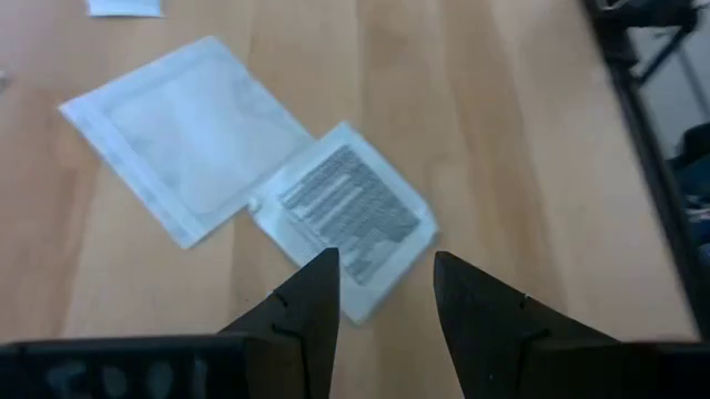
Question: To pick up the printed white square, how wide is it across? Roughly is fine.
Answer: 6cm.

